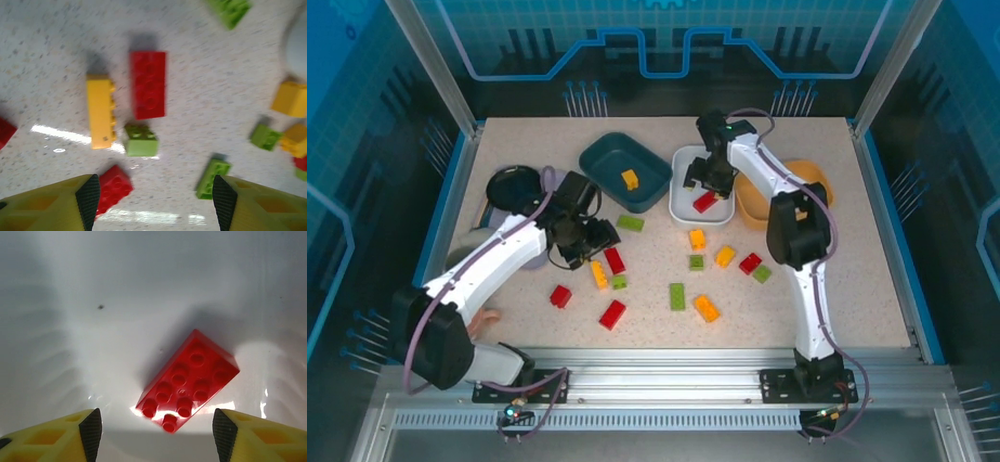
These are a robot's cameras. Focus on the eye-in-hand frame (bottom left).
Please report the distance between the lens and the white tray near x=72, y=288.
12.6 cm.

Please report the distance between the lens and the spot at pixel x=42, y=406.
11.9 cm.

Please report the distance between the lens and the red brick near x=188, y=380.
11.0 cm.

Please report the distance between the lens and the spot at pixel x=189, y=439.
15.0 cm.

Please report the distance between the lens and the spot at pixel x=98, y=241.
11.1 cm.

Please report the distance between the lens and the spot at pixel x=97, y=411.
8.9 cm.

